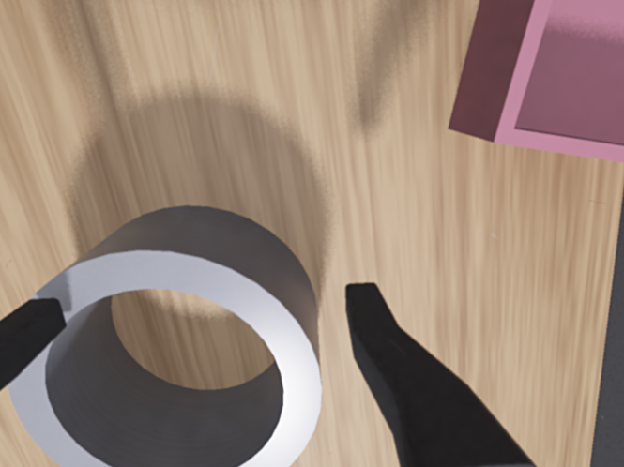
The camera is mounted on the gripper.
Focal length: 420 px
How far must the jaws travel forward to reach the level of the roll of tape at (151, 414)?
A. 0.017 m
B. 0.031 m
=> B.
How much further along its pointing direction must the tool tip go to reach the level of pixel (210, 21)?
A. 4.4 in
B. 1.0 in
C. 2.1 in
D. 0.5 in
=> C.
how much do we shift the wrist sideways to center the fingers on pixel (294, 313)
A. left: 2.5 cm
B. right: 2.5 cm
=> B.
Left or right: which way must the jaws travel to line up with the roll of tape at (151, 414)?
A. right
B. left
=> B.
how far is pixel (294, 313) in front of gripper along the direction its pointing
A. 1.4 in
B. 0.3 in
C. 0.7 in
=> B.
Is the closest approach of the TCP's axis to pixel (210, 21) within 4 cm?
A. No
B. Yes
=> A.
